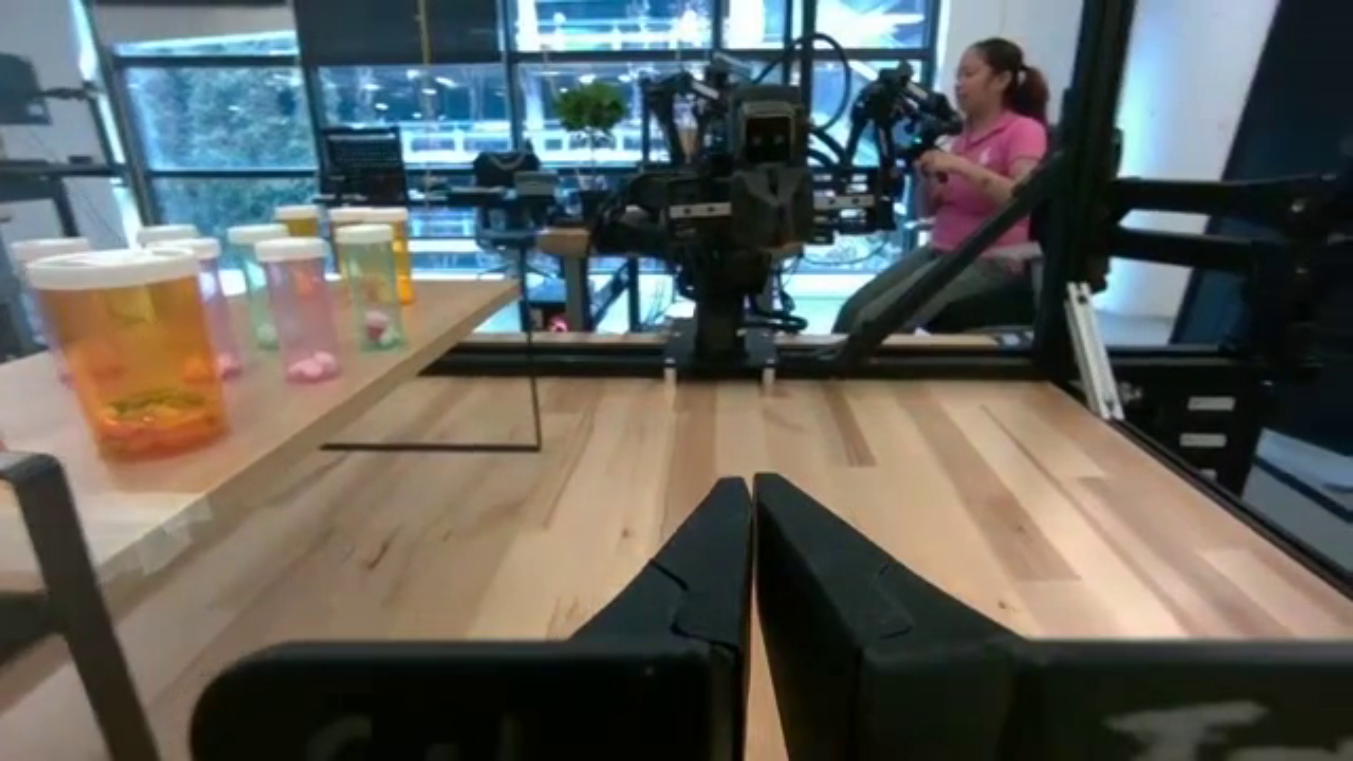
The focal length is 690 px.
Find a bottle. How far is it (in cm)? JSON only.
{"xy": [288, 254], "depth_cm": 28.9}
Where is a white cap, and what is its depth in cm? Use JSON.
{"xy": [119, 267], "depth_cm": 21.1}
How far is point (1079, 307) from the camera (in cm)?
70.0
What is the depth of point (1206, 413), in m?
0.738
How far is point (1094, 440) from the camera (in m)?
0.594
